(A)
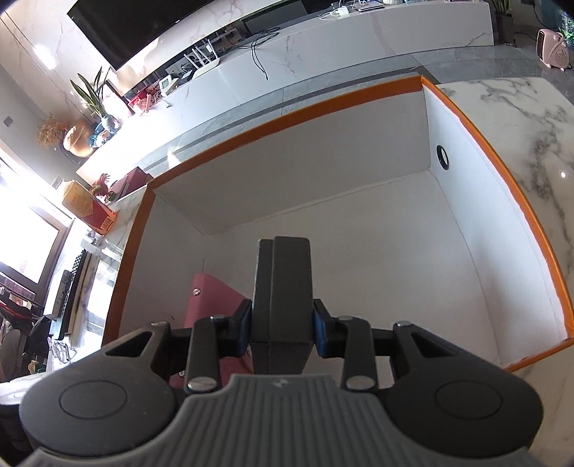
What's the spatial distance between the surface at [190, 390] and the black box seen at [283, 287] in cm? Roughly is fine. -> approximately 7 cm
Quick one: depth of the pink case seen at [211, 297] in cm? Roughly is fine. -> approximately 19 cm
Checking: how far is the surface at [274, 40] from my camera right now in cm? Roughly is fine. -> approximately 118 cm
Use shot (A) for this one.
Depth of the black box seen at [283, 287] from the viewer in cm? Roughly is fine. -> approximately 12 cm
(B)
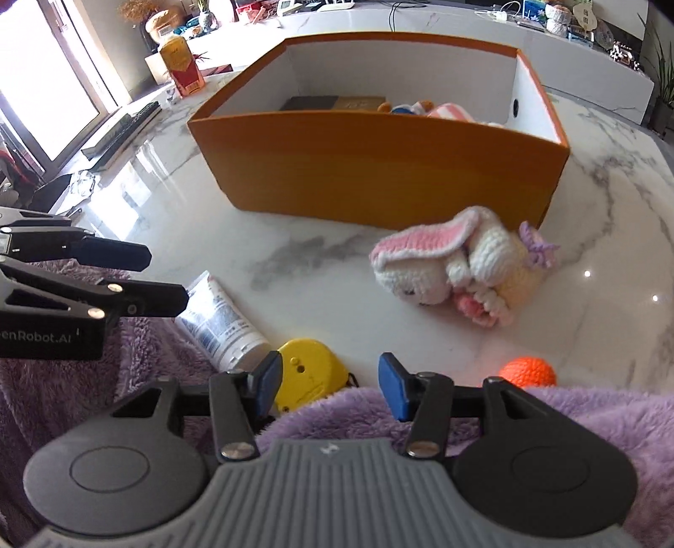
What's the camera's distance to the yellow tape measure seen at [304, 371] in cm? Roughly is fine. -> approximately 21 cm
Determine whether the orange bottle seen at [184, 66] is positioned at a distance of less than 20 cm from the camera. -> no
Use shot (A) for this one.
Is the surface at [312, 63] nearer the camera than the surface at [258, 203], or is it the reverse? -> the surface at [258, 203]
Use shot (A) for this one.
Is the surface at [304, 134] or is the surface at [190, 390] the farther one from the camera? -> the surface at [304, 134]
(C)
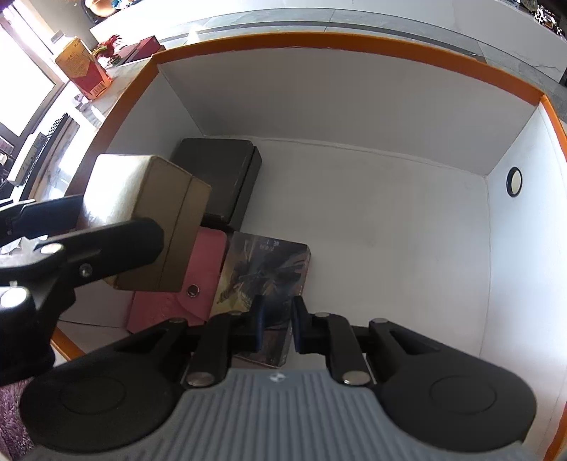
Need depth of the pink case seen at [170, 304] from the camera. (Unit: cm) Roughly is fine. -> approximately 19 cm
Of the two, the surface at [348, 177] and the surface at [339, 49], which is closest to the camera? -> the surface at [339, 49]
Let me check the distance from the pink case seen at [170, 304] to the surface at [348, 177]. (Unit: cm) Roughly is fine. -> approximately 18 cm
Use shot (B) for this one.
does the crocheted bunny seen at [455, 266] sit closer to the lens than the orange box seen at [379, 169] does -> yes
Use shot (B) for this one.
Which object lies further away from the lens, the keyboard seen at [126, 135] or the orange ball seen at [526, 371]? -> the keyboard
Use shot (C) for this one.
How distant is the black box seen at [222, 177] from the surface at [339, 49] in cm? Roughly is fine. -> approximately 13 cm
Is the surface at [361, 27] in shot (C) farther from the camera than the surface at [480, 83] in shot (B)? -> yes
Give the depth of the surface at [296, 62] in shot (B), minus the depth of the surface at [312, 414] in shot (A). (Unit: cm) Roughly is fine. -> 30 cm
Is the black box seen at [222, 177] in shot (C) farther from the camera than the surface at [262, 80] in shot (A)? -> no
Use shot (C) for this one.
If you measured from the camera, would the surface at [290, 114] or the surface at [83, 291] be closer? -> the surface at [83, 291]
